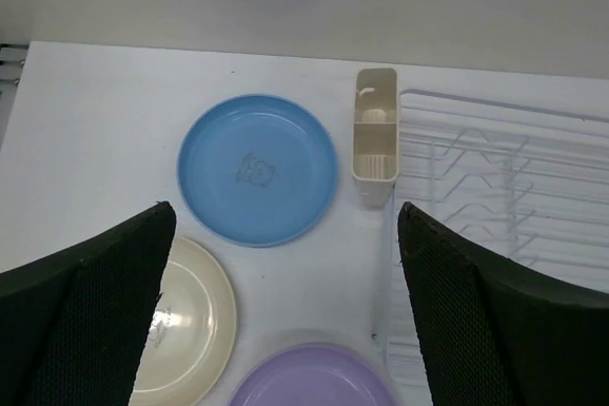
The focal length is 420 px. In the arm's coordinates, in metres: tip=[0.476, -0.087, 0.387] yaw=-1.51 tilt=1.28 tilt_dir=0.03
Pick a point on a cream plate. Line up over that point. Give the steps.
Cream plate: at (193, 326)
Spot straight below the gripper: (259, 294)
Offset right in the image: about -0.072 m
Offset up in the image: about -0.036 m
Image right, in the arm's axes = (cos(yaw), sin(yaw)) = (cos(-1.51), sin(-1.51)) = (0.061, -0.998)
Image up, in the arm's axes = (-sin(yaw), cos(yaw)) = (0.998, 0.061)
Move = offset right * image right + offset up * image up = -0.072 * (0.061, -0.998) + (-0.036) * (0.998, 0.061) = (-0.040, 0.070) m
New position = tip + move = (0.476, -0.087) + (-0.040, 0.070) = (0.436, -0.017) m
Distance to move = sqrt((-0.040)^2 + 0.070^2) = 0.081 m
Lined up before the move (within 0.02 m)? 0.081 >= 0.02, so no
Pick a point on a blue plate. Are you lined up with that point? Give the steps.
Blue plate: at (256, 157)
Spot straight below the gripper: (259, 294)
Offset right in the image: about -0.012 m
Offset up in the image: about 0.169 m
Image right, in the arm's axes = (cos(yaw), sin(yaw)) = (cos(-1.51), sin(-1.51)) = (0.061, -0.998)
Image up, in the arm's axes = (-sin(yaw), cos(yaw)) = (0.998, 0.061)
Move = offset right * image right + offset up * image up = -0.012 * (0.061, -0.998) + 0.169 * (0.998, 0.061) = (0.168, 0.022) m
New position = tip + move = (0.476, -0.087) + (0.168, 0.022) = (0.644, -0.065) m
Distance to move = sqrt(0.168^2 + 0.022^2) = 0.169 m
Lined up (within 0.02 m)? 0.169 >= 0.02, so no
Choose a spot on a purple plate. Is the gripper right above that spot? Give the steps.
Purple plate: at (311, 375)
Spot straight below the gripper: (259, 294)
Offset right in the image: about 0.061 m
Offset up in the image: about -0.086 m
Image right, in the arm's axes = (cos(yaw), sin(yaw)) = (cos(-1.51), sin(-1.51)) = (0.061, -0.998)
Image up, in the arm's axes = (-sin(yaw), cos(yaw)) = (0.998, 0.061)
Move = offset right * image right + offset up * image up = 0.061 * (0.061, -0.998) + (-0.086) * (0.998, 0.061) = (-0.082, -0.066) m
New position = tip + move = (0.476, -0.087) + (-0.082, -0.066) = (0.394, -0.153) m
Distance to move = sqrt((-0.082)^2 + (-0.066)^2) = 0.105 m
Lined up (within 0.02 m)? 0.105 >= 0.02, so no
